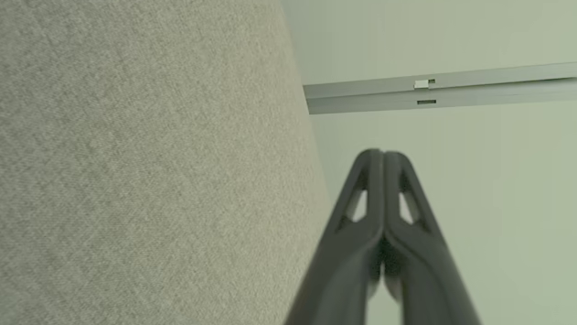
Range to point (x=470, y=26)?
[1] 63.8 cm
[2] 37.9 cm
[1] 63.8 cm

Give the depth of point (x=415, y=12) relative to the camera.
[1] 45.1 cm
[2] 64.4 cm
[2] 64.4 cm

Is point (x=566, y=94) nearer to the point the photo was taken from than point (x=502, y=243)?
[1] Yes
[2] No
[1] Yes

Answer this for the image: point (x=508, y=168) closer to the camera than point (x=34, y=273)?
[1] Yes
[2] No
[2] No

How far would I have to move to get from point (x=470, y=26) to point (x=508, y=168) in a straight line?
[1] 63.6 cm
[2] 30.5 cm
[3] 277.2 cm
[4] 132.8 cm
[2] 30.5 cm

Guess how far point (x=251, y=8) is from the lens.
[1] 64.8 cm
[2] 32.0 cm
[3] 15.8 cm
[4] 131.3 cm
[2] 32.0 cm

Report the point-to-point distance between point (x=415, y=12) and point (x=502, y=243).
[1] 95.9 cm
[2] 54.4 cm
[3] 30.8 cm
[2] 54.4 cm

